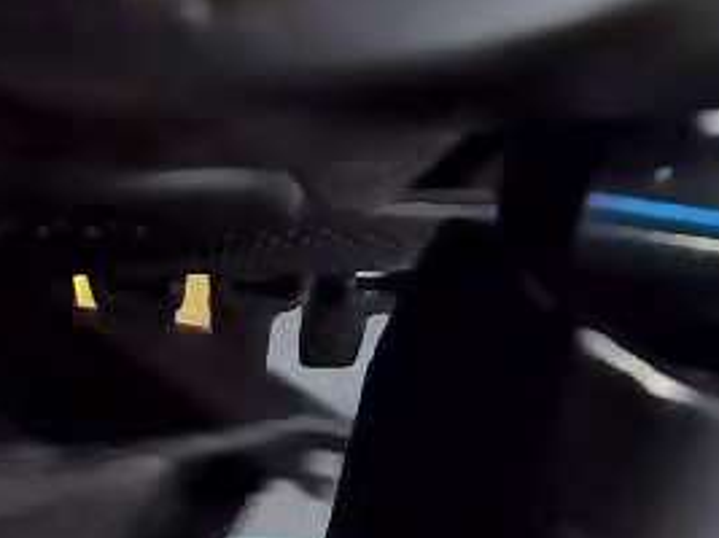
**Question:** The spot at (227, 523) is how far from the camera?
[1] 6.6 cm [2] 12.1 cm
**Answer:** [2]

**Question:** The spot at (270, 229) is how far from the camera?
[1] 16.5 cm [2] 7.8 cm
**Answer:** [2]

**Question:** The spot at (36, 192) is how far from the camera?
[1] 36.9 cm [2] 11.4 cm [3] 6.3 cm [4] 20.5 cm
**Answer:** [3]

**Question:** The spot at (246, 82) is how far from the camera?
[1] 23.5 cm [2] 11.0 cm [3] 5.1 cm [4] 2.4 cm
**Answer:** [3]

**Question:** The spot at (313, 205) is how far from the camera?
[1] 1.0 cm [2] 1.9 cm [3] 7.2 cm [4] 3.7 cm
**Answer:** [3]

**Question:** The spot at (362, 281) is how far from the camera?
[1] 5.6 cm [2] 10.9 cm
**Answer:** [2]

